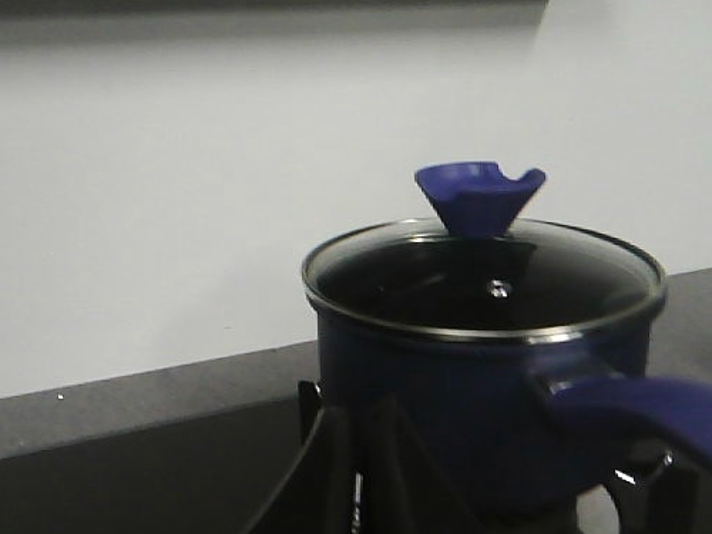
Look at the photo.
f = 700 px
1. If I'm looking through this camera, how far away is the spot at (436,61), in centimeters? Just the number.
58.8
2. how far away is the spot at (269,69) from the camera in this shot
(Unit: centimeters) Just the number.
54.3
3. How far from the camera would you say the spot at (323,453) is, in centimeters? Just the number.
8.7
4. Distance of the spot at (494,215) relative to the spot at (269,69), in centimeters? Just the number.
29.1
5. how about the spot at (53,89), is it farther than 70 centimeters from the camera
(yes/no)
no
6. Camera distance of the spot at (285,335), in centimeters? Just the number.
61.4
